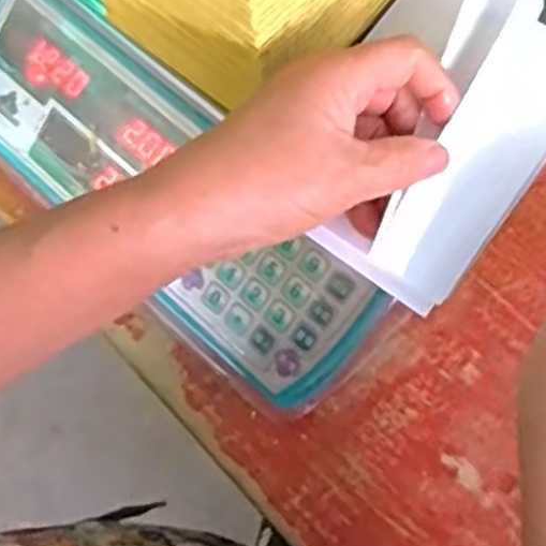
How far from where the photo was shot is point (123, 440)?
55.31 inches

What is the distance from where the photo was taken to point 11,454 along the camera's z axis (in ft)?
4.51

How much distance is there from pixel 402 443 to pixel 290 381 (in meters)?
0.08

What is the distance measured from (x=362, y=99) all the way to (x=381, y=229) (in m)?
0.06

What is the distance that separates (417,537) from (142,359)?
0.611 feet

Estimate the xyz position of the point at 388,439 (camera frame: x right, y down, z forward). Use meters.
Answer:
(0.066, 0.092, 0.456)

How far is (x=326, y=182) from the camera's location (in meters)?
0.32

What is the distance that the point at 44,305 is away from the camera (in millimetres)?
324

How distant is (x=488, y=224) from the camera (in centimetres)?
36.6

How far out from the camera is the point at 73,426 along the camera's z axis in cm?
139.3

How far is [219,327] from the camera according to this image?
17.79 inches

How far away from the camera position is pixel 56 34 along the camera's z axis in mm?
486

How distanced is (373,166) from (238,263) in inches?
5.41

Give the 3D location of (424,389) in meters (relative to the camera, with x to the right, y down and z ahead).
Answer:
(0.087, 0.066, 0.460)

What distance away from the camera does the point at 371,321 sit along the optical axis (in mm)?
413

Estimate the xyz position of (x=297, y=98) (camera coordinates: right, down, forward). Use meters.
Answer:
(0.010, -0.070, 0.318)
